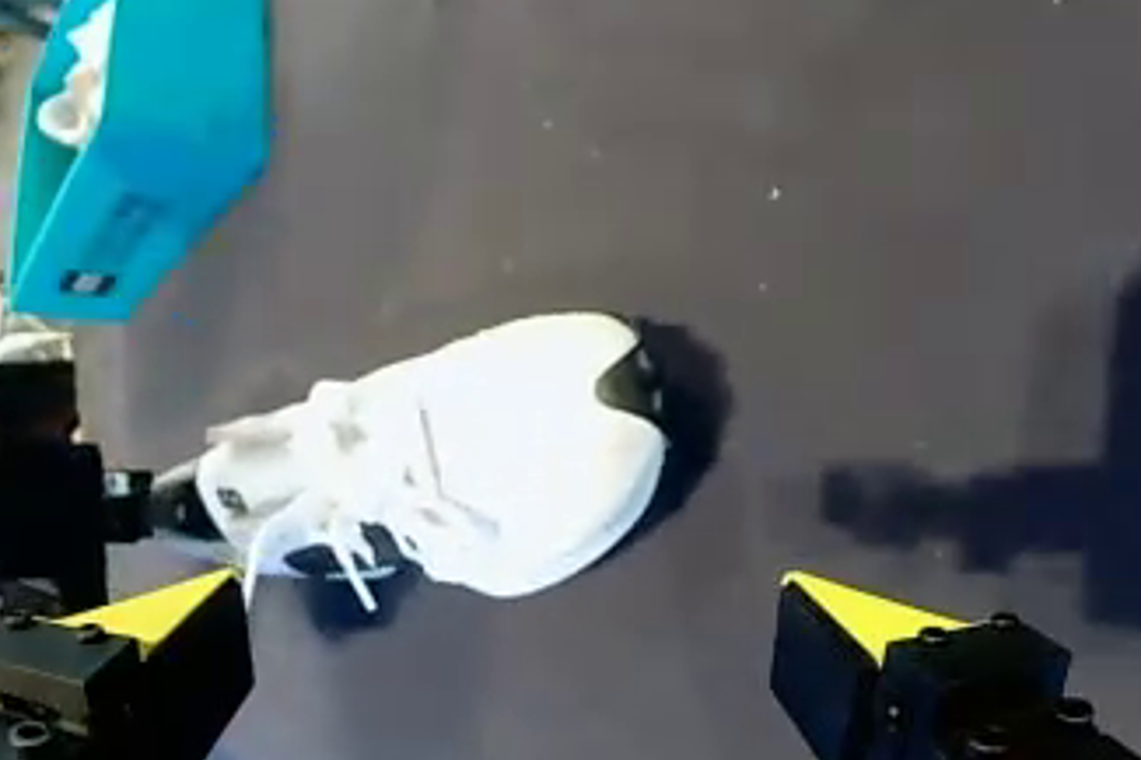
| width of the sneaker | 92 millimetres |
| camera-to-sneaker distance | 261 millimetres |
